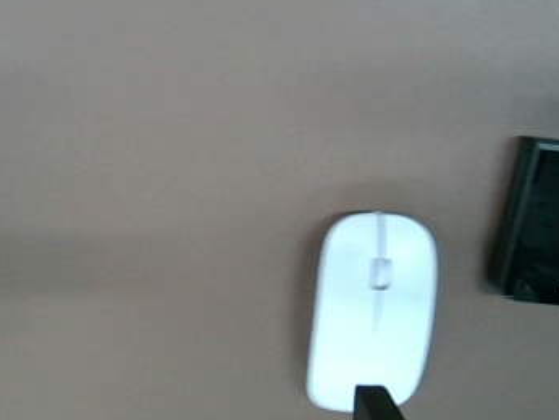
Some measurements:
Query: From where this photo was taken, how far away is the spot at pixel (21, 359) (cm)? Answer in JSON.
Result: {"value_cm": 32.6}
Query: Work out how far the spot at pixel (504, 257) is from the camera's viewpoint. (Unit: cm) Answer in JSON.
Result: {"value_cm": 32.9}
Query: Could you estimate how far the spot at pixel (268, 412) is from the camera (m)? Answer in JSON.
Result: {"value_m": 0.353}
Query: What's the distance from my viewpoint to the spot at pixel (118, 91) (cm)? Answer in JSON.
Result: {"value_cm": 29.0}
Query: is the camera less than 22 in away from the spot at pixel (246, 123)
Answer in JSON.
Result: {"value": true}
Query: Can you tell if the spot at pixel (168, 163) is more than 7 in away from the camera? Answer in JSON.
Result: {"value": true}
